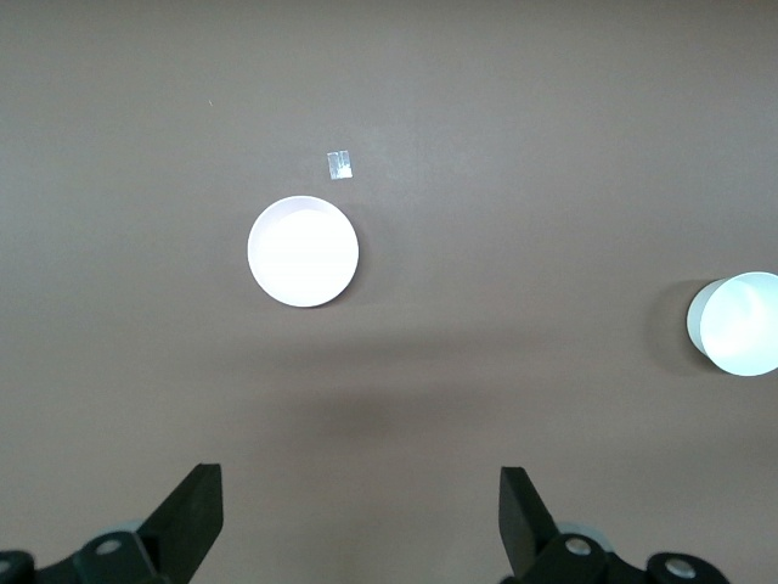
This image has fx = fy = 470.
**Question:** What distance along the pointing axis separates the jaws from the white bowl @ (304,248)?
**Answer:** 391 mm

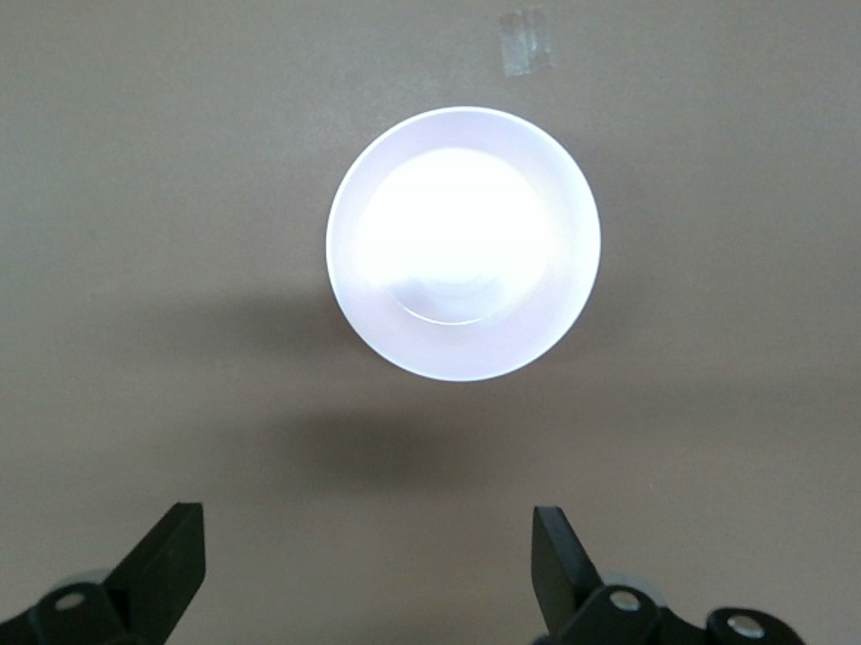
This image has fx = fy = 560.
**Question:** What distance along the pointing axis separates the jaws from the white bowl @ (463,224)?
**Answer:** 126 mm

